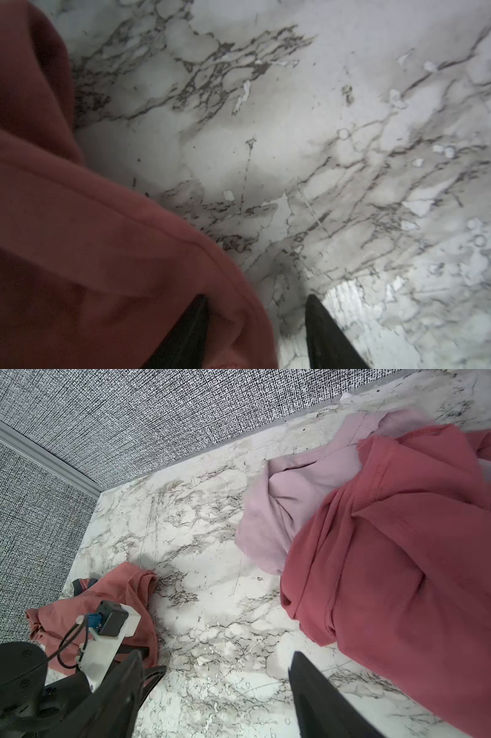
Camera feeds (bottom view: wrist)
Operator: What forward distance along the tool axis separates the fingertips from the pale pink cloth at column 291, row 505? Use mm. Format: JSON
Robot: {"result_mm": 184}
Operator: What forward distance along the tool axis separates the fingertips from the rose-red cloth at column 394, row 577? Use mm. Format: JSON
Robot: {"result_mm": 80}
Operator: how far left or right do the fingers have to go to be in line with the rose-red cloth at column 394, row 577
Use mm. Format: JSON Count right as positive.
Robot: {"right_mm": 149}
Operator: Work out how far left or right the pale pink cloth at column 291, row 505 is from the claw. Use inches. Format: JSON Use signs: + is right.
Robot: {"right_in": 3.7}
